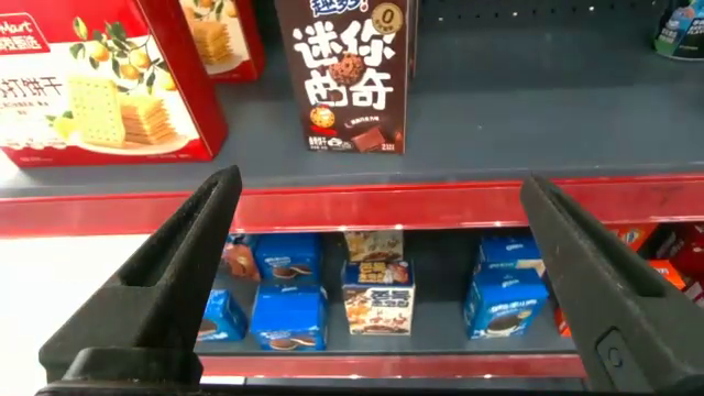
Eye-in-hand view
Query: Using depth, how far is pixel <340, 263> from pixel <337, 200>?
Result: Approximately 393 mm
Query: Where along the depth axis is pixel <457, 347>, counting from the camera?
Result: Approximately 569 mm
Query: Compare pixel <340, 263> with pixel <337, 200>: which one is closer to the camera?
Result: Pixel <337, 200>
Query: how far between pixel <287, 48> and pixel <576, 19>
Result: Approximately 423 mm
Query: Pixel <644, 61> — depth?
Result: Approximately 398 mm
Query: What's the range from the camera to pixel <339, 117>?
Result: Approximately 286 mm
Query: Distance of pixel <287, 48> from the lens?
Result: Approximately 251 mm
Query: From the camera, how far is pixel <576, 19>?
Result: Approximately 466 mm
